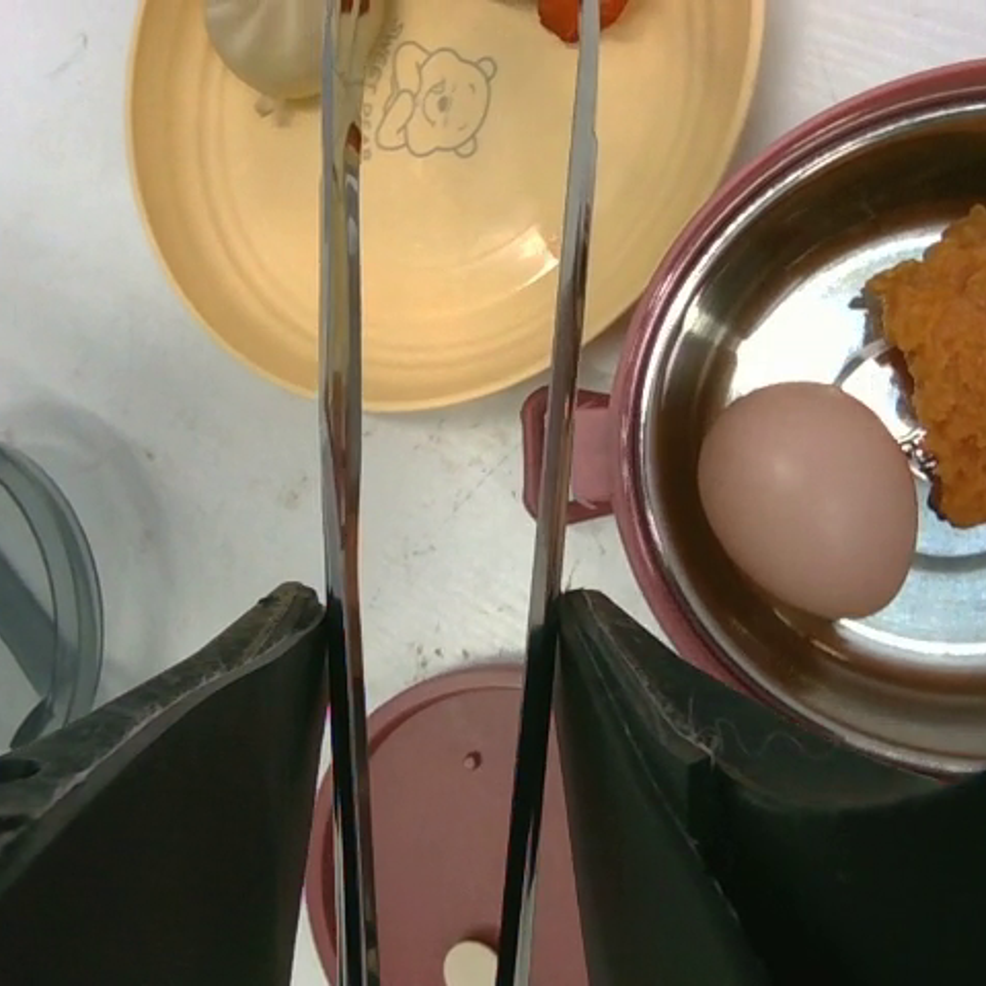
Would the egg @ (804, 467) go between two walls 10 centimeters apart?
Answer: Yes.
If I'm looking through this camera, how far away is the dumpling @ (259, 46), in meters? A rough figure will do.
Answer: About 0.26 meters.
